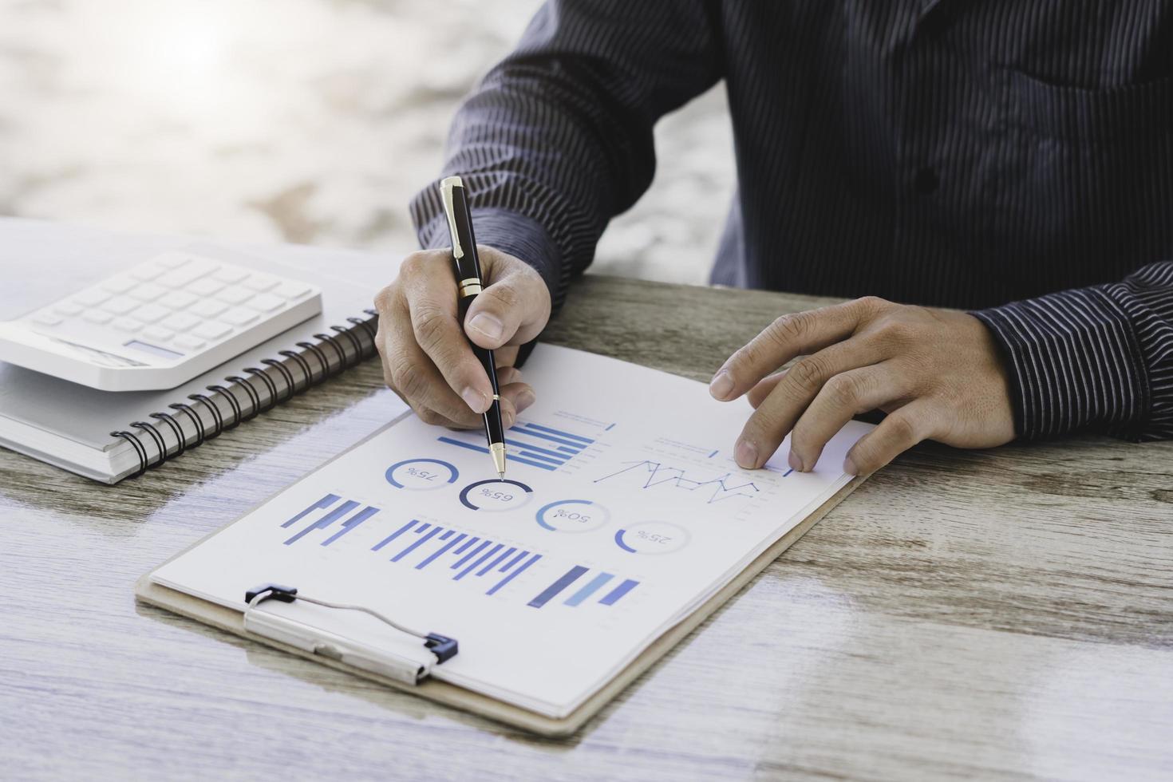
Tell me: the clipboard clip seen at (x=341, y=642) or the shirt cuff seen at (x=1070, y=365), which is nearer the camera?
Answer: The clipboard clip
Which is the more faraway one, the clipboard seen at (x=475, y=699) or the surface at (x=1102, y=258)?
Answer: The surface at (x=1102, y=258)
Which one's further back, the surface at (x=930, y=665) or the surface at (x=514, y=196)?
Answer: The surface at (x=514, y=196)
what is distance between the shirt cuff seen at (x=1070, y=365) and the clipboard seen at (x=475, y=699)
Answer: 0.404 m
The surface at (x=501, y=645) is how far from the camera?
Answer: 0.726 m
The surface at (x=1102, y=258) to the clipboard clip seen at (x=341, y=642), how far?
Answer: 0.723 m
